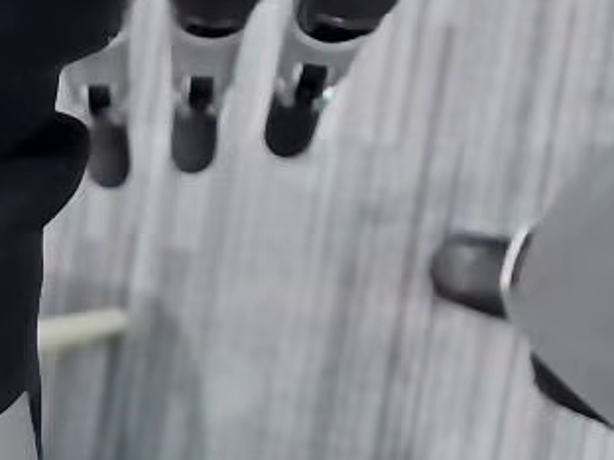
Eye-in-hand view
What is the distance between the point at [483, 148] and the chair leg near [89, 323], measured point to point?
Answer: 450 millimetres
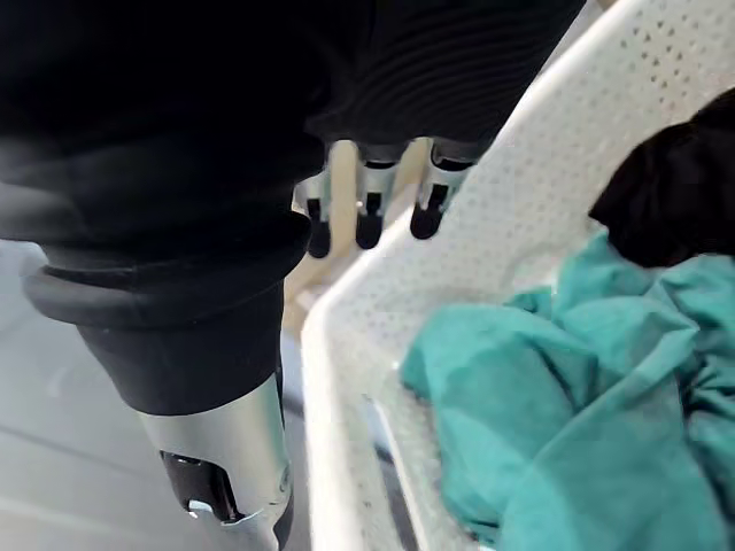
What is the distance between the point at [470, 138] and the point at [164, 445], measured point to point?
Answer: 95 millimetres
